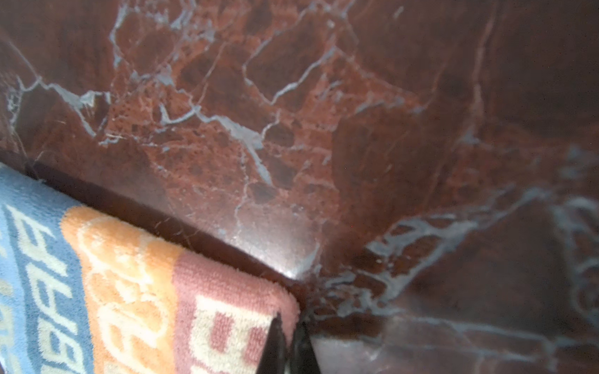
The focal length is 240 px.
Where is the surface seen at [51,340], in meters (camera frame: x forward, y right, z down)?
(0.150, -0.171, 0.099)

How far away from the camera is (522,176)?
0.210 ft

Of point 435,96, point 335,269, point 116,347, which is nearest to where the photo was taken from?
point 435,96

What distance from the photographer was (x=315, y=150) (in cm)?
7.7

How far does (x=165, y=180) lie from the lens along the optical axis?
9.8 centimetres

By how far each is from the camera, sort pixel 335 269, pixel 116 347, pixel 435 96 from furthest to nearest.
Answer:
pixel 116 347
pixel 335 269
pixel 435 96

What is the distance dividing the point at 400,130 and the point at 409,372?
80 mm

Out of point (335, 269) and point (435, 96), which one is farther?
point (335, 269)

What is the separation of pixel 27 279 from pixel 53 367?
0.07m

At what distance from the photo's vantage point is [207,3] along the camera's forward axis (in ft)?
0.25

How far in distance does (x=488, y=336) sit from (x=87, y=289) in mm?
178

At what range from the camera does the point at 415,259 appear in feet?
0.25

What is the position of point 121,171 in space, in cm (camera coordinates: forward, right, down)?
(10.4, -8.2, -0.7)

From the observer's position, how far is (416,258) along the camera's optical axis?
7.7cm

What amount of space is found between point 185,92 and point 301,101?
0.04 meters

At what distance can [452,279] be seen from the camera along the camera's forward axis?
0.247 feet

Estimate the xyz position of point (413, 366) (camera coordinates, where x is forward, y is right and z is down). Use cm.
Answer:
(8.6, 4.0, 6.0)

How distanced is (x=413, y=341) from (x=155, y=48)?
0.13 meters

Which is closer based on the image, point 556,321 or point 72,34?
point 556,321

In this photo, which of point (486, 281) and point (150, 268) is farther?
point (150, 268)

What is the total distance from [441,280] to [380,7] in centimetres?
7.5

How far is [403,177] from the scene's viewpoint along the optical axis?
7.2cm

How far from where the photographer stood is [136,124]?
0.10 meters
